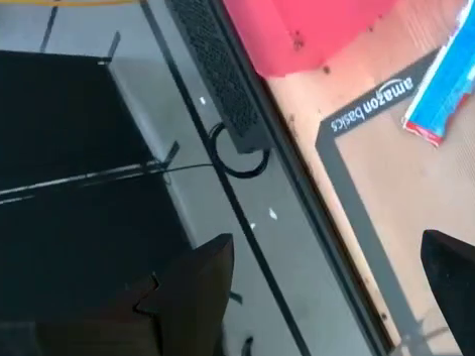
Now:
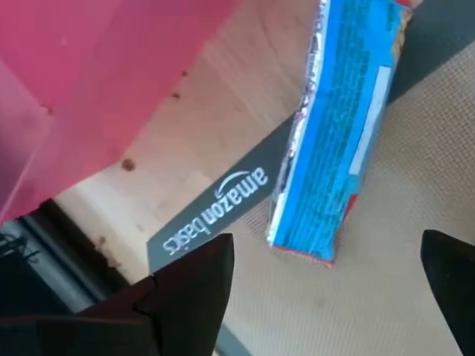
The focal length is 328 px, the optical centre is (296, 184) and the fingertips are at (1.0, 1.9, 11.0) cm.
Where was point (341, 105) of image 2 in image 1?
[474, 36]
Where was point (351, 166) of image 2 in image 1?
[469, 74]
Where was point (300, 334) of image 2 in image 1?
[402, 192]
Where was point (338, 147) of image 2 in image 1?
[465, 60]
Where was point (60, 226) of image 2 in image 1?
[273, 104]
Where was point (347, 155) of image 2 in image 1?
[469, 66]
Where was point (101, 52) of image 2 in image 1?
out of view
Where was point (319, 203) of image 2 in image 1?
[445, 93]
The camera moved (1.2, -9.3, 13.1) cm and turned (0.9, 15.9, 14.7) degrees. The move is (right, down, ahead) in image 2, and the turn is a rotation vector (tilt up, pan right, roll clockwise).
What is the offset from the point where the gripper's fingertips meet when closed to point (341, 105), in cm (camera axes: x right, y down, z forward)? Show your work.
Match in image 1: (474, 36)
Lens distortion: small
Corrected for the turn = (474, 36) rotated by (-0.9, -15.9, -14.7) degrees = (332, 29)
Shift in y = 29 - 105 = -76 px
Pixels from centre = 29 - 184 = -155 px
Depth = (focal length * move down - pixels from centre * move ahead) / shift = (328 * (-9.3) - (-155) * 13.1) / (-76) = (-3050.4 - (-2030.5)) / (-76) = -1019.9 / (-76) = 13.4 cm
Right of the camera = (x - centre x) * depth / focal length = (341 - 296) * 13.4 / 328 = 1.8 cm
Down from the camera = (y - centre y) * depth / focal length = (105 - 184) * 13.4 / 328 = -3.2 cm
Offset = (right, down, depth) - fingertips = (1.8, -3.2, 13.4) - (1.0, 1.9, 11.0) = (0.8, -5.1, 2.4) cm
Is that point where the fingertips would close? no
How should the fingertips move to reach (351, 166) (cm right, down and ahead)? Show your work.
Match in image 1: (469, 74)
Lens distortion: small
Corrected for the turn = (469, 74) rotated by (-0.9, -15.9, -14.7) degrees = (337, 63)
Shift in y = 63 - 166 = -103 px
Pixels from centre = 63 - 184 = -121 px
Depth = (focal length * move down - pixels from centre * move ahead) / shift = (328 * (-9.3) - (-121) * 13.1) / (-103) = (-3050.4 - (-1585.1)) / (-103) = -1465.3 / (-103) = 14.2 cm
Right of the camera = (x - centre x) * depth / focal length = (351 - 296) * 14.2 / 328 = 2.4 cm
Down from the camera = (y - centre y) * depth / focal length = (166 - 184) * 14.2 / 328 = -0.8 cm
Offset = (right, down, depth) - fingertips = (2.4, -0.8, 14.2) - (1.0, 1.9, 11.0) = (1.4, -2.7, 3.2) cm
Is that point where the fingertips would close? no
